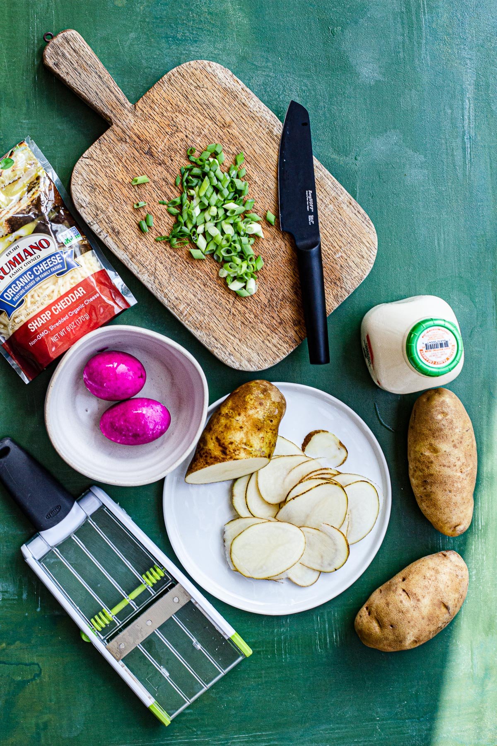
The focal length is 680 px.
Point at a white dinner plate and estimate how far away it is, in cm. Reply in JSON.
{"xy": [217, 509], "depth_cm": 63.8}
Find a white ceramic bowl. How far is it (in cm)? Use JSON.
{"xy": [88, 408], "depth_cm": 60.5}
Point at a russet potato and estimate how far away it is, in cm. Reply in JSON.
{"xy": [442, 460], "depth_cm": 63.3}
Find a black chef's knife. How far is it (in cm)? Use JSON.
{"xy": [302, 224], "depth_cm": 61.5}
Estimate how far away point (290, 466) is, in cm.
63.3
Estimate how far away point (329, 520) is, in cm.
62.9
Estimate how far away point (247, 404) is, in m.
0.60
